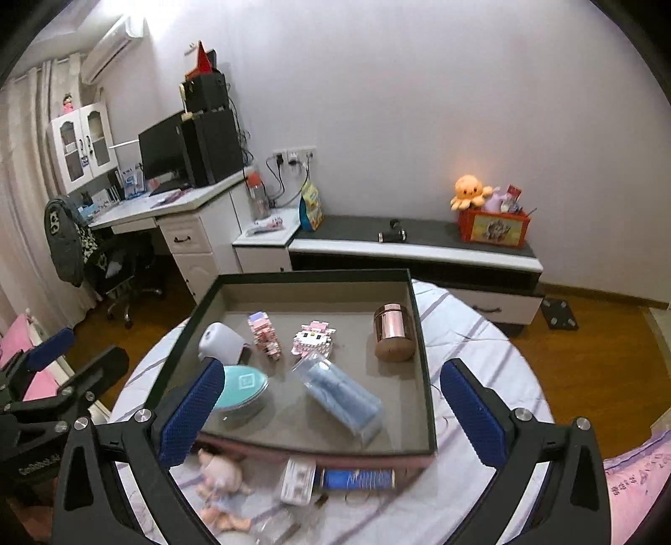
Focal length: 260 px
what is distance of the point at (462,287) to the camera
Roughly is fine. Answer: Around 1016 mm.
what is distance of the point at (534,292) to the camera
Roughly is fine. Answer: Around 910 mm.
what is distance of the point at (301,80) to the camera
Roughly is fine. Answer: Around 960 mm.
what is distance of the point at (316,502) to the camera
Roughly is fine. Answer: Around 171 mm.
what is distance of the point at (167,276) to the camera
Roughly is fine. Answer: Around 1879 mm.
